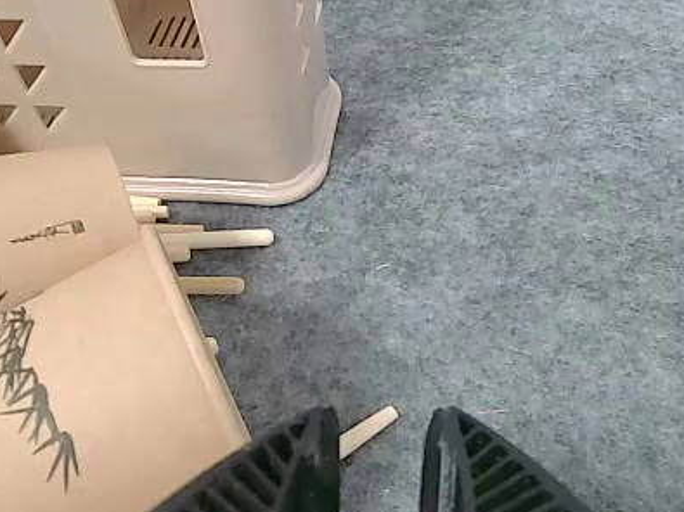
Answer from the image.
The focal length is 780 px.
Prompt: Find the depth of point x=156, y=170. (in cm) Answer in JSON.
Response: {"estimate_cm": 27.3}

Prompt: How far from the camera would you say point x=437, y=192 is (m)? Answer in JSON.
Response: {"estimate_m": 0.269}

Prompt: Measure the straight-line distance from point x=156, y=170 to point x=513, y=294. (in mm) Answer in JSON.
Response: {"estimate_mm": 128}

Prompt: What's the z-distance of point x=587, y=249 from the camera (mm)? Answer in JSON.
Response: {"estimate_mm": 246}

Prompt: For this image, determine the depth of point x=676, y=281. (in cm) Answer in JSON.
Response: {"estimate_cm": 23.5}

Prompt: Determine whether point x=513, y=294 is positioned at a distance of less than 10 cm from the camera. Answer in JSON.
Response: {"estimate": false}

